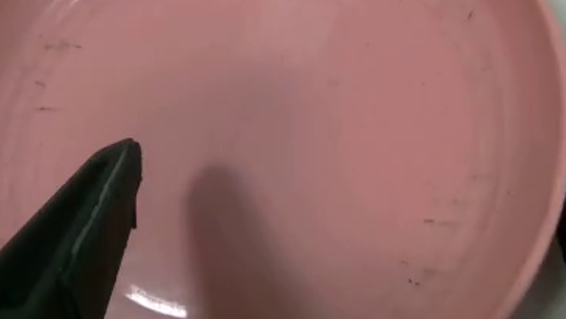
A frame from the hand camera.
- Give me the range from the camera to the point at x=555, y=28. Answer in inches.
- 5.1 in
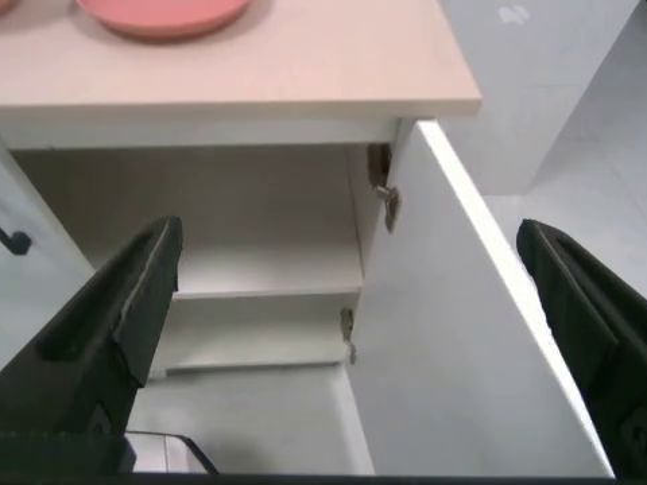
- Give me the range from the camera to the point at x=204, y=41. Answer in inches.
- 14.8 in
